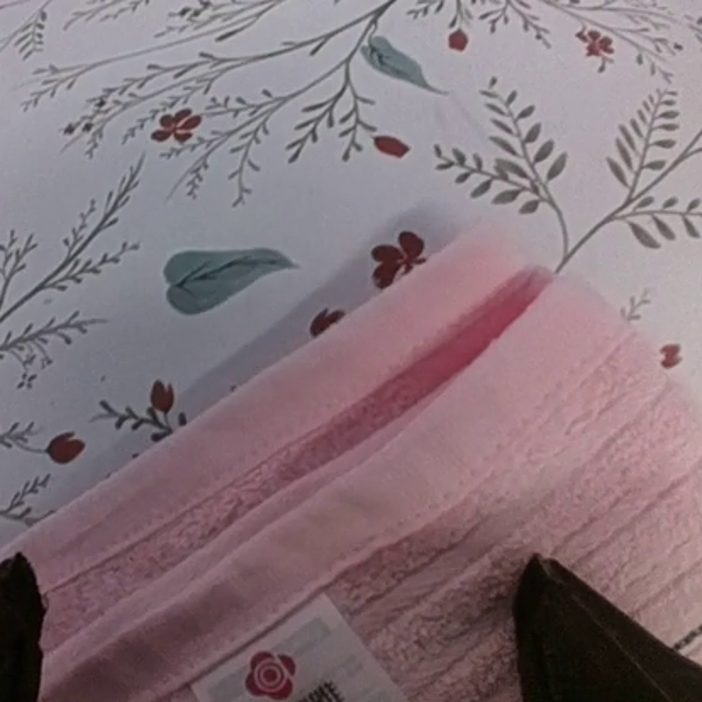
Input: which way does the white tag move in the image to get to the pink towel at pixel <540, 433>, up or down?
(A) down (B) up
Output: B
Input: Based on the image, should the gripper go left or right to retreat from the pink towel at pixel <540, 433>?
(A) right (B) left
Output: B
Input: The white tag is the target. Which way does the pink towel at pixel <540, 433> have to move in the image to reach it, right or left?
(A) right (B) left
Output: B
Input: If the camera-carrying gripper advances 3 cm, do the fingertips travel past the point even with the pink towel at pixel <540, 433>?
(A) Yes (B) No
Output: A
